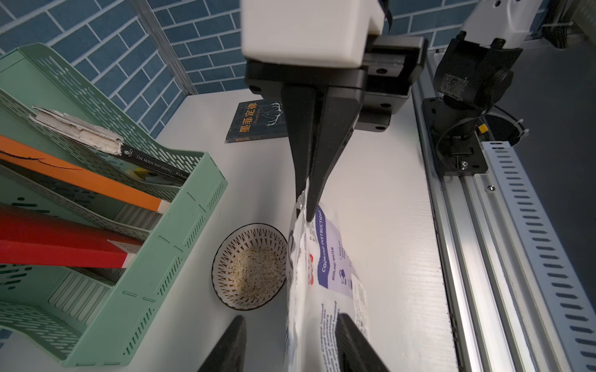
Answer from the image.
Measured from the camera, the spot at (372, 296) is 0.283 m away.
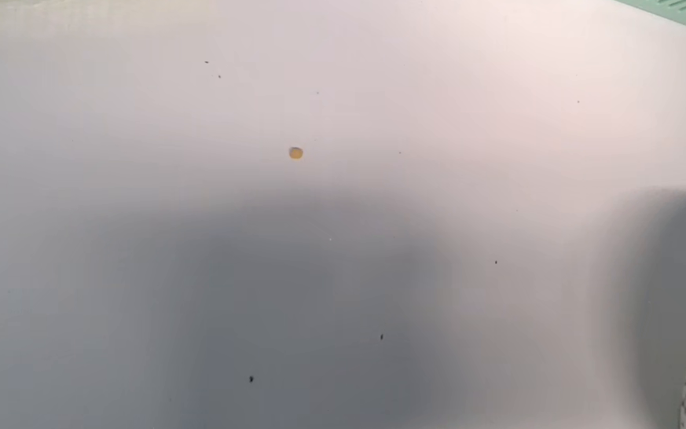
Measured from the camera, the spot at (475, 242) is 0.195 m away.
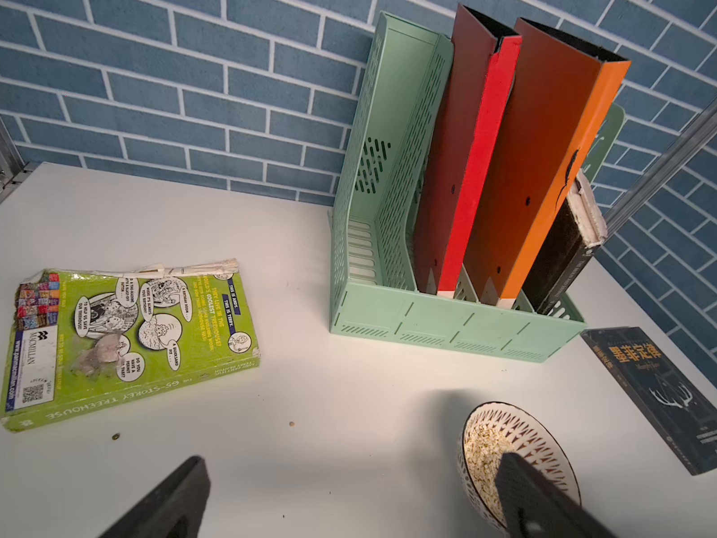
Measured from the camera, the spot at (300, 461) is 0.268 m away.
